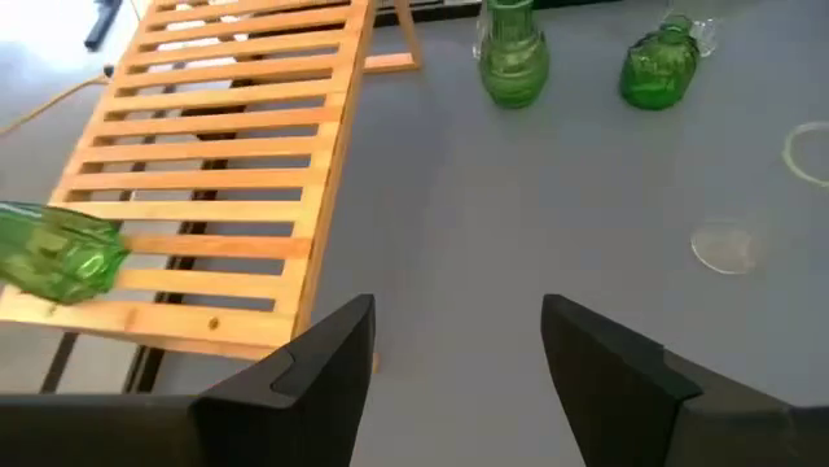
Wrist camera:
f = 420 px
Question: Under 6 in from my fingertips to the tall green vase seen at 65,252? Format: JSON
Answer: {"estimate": false}

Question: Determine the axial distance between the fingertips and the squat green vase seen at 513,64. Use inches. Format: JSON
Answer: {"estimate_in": 14.1}

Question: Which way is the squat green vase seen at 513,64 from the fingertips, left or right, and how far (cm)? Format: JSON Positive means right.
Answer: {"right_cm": 8.4}

